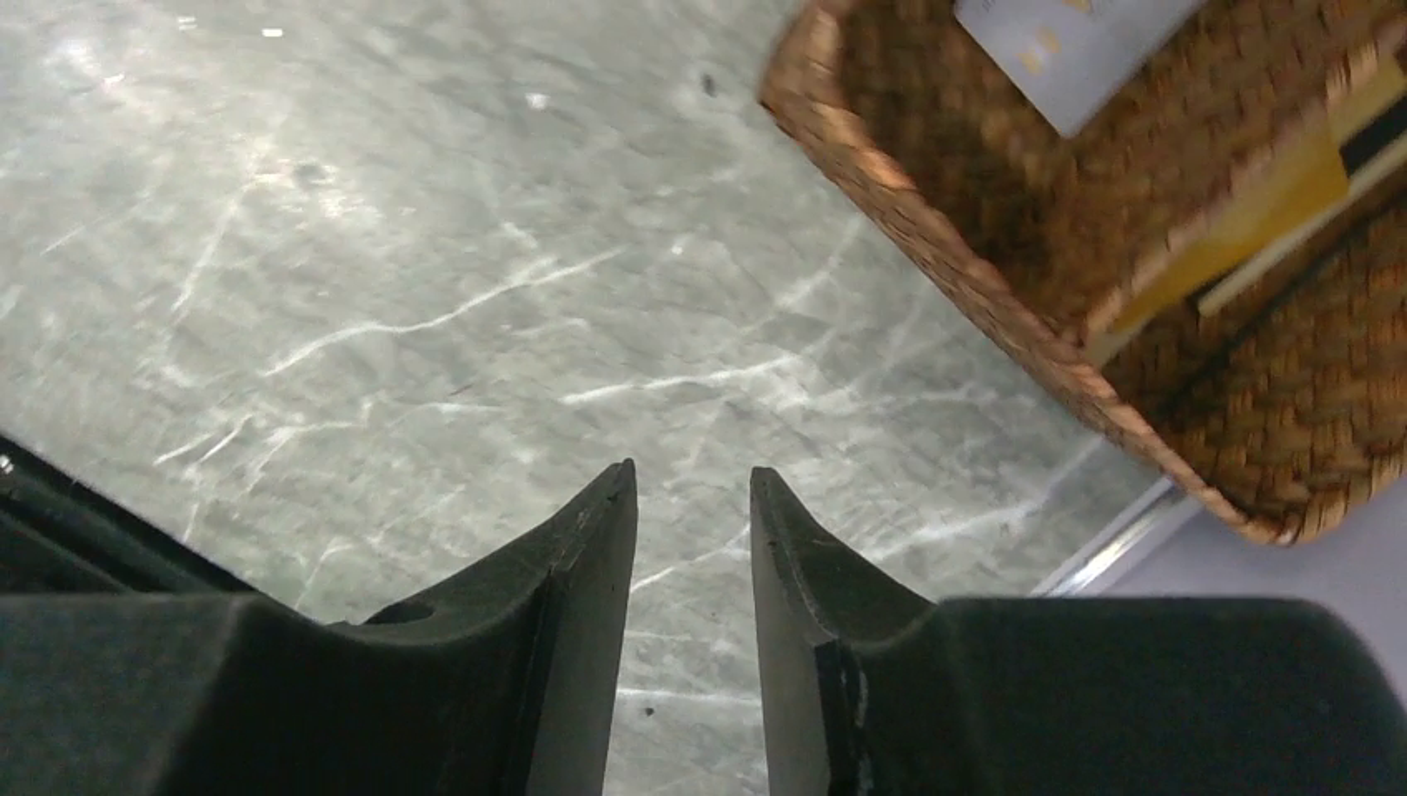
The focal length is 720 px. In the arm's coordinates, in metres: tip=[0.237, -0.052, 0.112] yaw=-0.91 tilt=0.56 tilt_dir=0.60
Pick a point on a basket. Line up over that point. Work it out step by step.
Basket: pixel (1037, 219)
Where the gripper would land: (691, 354)
Offset right in the image ≈ 0.110 m
Offset up in the image ≈ 0.047 m
Image right, in the arm's axes = (cos(yaw), sin(yaw)) = (cos(-0.91), sin(-0.91)) = (0.614, -0.790)
Image up, in the arm's axes = (-sin(yaw), cos(yaw)) = (0.790, 0.614)
Move = offset right × image right + offset up × image up = 0.110 × (0.614, -0.790) + 0.047 × (0.790, 0.614) = (0.105, -0.058) m
Goal = tip + move = (0.237, -0.052) + (0.105, -0.058) = (0.342, -0.110) m
Length of the move = √(0.105² + (-0.058)²) = 0.120 m
Already lined up (within 0.02 m)? 0.120 ≥ 0.02, so no
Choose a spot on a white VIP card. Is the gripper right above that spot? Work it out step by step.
White VIP card: pixel (1067, 45)
Where the gripper would land: (691, 354)
Offset right in the image ≈ 0.116 m
Offset up in the image ≈ 0.097 m
Image right, in the arm's axes = (cos(yaw), sin(yaw)) = (cos(-0.91), sin(-0.91)) = (0.614, -0.790)
Image up, in the arm's axes = (-sin(yaw), cos(yaw)) = (0.790, 0.614)
Move = offset right × image right + offset up × image up = 0.116 × (0.614, -0.790) + 0.097 × (0.790, 0.614) = (0.148, -0.032) m
Goal = tip + move = (0.237, -0.052) + (0.148, -0.032) = (0.385, -0.084) m
Length of the move = √(0.148² + (-0.032)²) = 0.151 m
Lined up (within 0.02 m)? 0.151 ≥ 0.02, so no
